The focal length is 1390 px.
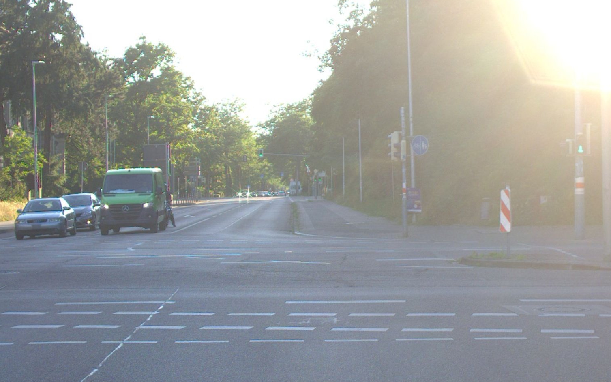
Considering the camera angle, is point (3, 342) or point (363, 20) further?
point (363, 20)

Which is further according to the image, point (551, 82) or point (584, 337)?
point (551, 82)

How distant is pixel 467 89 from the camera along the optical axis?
186 feet

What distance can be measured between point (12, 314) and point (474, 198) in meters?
32.4

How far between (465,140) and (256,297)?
98.1ft

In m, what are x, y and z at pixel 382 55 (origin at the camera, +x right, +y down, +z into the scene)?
(2.97, -5.21, 53.80)

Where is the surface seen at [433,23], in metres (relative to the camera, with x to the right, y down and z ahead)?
(4.99, -6.48, 54.27)

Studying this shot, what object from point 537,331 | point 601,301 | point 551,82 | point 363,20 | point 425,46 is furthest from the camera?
point 363,20

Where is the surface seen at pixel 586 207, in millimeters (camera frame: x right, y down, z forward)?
(9126, 540, 44932)

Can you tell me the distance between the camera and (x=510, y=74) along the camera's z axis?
47.6 m

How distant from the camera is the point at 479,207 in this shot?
4731cm

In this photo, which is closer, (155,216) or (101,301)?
(101,301)

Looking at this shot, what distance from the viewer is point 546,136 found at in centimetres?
4693

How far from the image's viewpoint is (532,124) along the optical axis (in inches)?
1949

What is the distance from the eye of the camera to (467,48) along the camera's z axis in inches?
1792

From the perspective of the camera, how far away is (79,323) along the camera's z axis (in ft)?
51.1

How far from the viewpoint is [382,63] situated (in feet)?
173

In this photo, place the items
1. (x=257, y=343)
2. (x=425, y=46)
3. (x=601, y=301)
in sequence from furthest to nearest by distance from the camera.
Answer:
(x=425, y=46), (x=601, y=301), (x=257, y=343)

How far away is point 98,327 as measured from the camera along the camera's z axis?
49.4ft

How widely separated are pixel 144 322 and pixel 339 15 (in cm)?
4309

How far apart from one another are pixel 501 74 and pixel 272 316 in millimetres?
30422

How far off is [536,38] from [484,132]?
4892 mm

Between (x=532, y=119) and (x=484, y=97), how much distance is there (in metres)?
2.60
